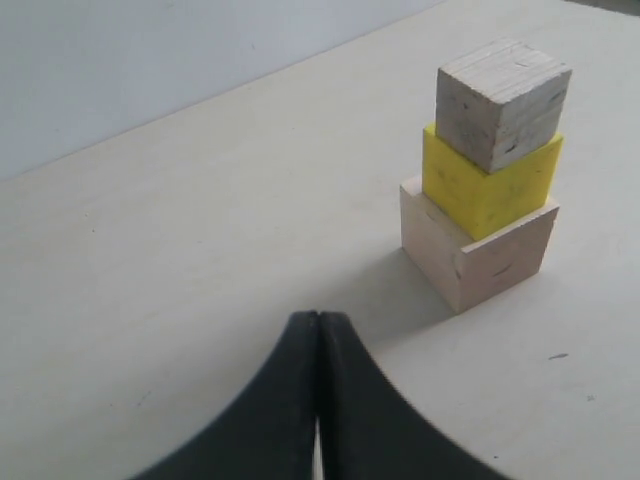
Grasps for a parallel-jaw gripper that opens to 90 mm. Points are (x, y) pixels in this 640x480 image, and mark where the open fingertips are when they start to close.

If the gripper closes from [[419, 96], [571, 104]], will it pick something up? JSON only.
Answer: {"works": true}

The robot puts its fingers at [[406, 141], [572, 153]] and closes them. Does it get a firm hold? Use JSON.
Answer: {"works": false, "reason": "slips"}

